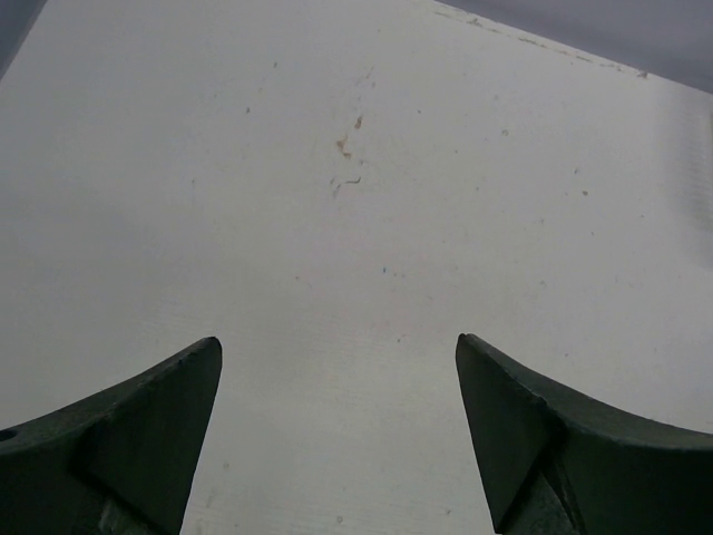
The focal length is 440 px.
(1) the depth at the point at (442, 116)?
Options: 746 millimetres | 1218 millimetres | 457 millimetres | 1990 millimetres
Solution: 457 millimetres
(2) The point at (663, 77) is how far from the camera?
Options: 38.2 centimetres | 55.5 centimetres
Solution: 55.5 centimetres
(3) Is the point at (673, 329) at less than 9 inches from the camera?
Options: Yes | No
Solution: No
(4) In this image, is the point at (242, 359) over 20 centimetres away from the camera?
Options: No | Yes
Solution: Yes
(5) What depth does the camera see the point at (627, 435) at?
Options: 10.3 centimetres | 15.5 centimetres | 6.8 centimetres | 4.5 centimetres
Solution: 6.8 centimetres
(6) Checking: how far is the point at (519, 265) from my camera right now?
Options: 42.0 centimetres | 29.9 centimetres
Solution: 42.0 centimetres
